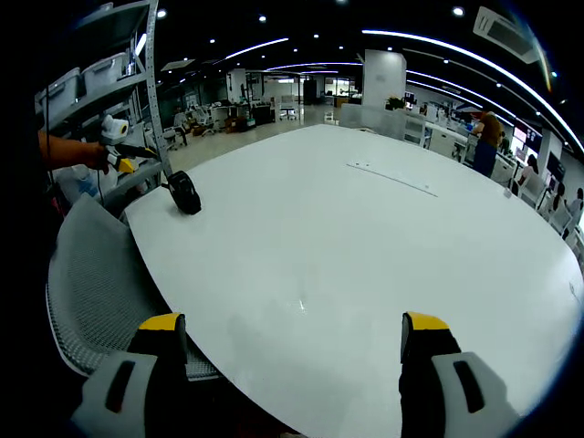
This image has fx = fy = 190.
please estimate depth for pixel [295, 148]
Round it. Don't use digits.
Seventy-one centimetres
How far would I have to move to get from pixel [195, 85] to pixel [375, 229] in a straight line? Round it. Don't use digits.
Seven hundred three centimetres
Which of pixel [195, 85] and pixel [375, 229] is the camera farther from?
Pixel [195, 85]
